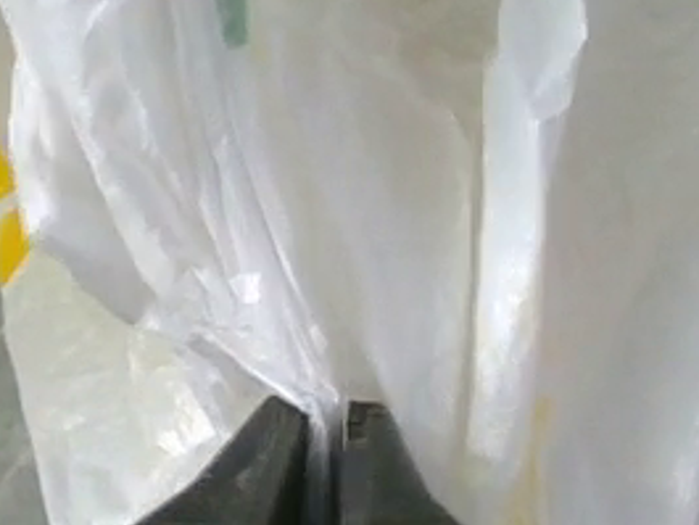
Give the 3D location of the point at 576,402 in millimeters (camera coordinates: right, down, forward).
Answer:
(31, 19, 155)

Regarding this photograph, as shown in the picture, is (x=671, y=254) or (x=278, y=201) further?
(x=671, y=254)

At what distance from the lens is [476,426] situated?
0.143 metres

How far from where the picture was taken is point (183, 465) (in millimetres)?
256

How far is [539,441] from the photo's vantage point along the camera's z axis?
0.149 meters

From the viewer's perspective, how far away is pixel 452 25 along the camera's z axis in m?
0.163

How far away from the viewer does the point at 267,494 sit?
4.20 inches

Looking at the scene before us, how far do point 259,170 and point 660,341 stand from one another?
0.211ft

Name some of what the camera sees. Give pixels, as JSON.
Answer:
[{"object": "bag", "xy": [497, 46]}]

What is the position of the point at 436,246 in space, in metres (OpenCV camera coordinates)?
(0.011, -0.002, 0.150)

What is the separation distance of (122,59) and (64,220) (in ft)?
0.086

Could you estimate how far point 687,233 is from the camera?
0.544ft

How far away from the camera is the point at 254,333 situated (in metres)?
0.140

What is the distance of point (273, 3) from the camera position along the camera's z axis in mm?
151

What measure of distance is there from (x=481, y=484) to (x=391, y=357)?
19mm

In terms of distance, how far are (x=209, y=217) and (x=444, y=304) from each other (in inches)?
1.25
